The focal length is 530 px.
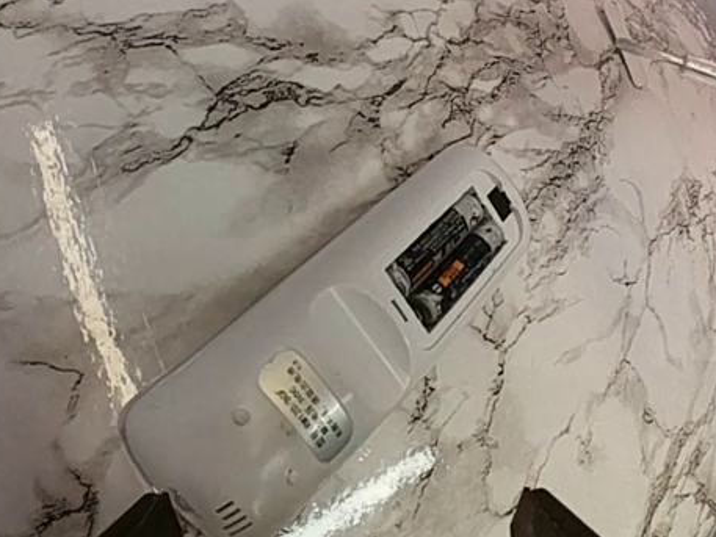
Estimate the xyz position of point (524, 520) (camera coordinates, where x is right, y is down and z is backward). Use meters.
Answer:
(0.032, 0.048, -0.091)

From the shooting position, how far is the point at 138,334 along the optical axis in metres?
0.117

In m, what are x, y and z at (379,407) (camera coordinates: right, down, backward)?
(0.005, 0.034, -0.125)

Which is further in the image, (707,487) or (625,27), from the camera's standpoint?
(625,27)

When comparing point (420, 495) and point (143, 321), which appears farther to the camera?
point (420, 495)

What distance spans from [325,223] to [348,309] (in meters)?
0.035

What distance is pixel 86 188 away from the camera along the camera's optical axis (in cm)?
11.6

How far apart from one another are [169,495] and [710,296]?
351mm

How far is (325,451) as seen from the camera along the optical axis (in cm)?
11.5

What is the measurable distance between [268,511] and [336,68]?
0.132 meters

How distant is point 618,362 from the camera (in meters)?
0.223

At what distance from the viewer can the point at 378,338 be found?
0.414ft

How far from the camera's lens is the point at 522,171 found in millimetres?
207

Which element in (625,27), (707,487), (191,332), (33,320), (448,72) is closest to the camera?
(33,320)

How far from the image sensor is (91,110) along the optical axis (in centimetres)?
11.9

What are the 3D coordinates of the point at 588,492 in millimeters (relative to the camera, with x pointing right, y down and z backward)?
(98, 95, -198)

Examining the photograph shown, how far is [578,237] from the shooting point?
22.2 centimetres

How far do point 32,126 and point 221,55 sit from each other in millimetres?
59

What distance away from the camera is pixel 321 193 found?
15.2 centimetres

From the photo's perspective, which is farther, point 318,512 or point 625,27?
point 625,27

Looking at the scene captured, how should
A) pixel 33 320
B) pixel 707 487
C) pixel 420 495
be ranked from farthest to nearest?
pixel 707 487
pixel 420 495
pixel 33 320

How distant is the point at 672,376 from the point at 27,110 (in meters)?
0.313

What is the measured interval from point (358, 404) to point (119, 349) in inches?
2.25
